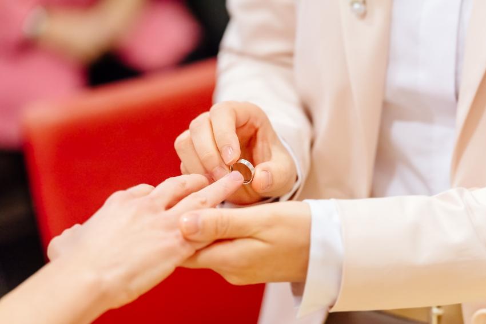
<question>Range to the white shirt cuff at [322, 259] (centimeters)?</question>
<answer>72.0 centimeters.</answer>
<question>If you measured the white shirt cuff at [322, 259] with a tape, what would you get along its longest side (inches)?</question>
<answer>3.6 inches.</answer>
